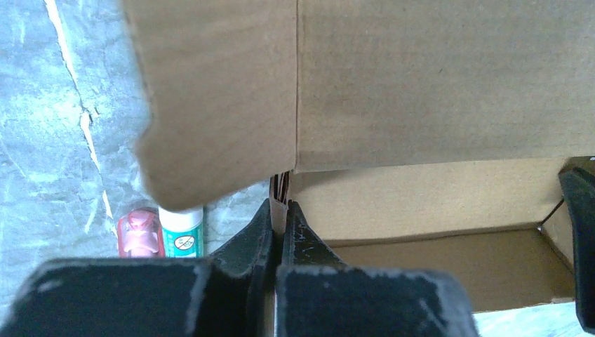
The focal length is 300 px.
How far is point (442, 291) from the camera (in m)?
0.032
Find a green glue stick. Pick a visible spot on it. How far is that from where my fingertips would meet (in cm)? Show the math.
Where the fingertips would meet: pixel (284, 206), depth ≈ 14.9 cm
Green glue stick: pixel (180, 224), depth ≈ 13.9 cm
Forward = object depth - fingertip depth = 13.9 - 14.9 = -1.0 cm
Right of the fingertips ≈ -4.7 cm
Down from the fingertips ≈ 0.7 cm
Distance = sqrt(forward^2 + right^2 + down^2) = sqrt((-1.0)^2 + (-4.7)^2 + 0.7^2) = 4.9 cm
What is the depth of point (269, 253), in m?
0.084
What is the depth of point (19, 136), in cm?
12.2
